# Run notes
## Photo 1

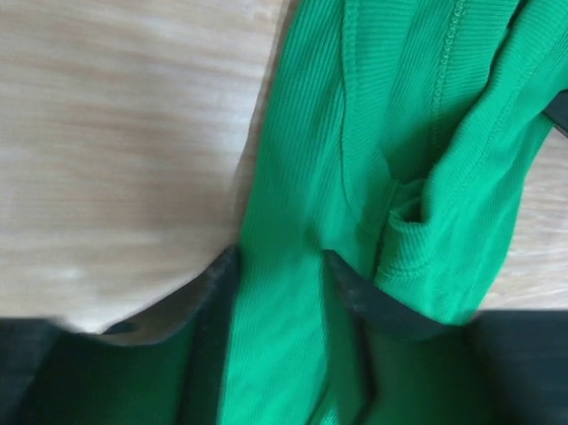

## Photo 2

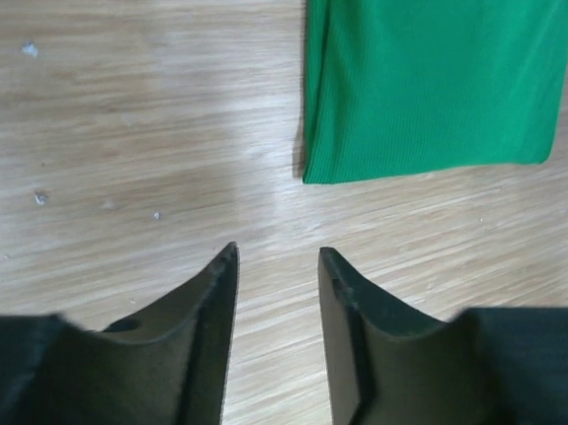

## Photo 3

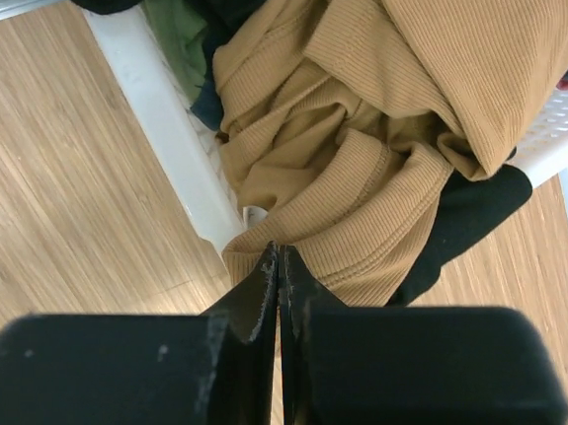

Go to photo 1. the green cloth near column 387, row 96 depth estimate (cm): 14.7
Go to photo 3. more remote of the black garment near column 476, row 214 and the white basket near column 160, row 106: black garment
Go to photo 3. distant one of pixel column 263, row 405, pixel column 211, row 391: pixel column 263, row 405
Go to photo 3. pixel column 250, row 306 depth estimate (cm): 8.7
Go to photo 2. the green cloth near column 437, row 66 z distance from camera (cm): 17.4
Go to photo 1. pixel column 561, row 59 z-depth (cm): 17.3
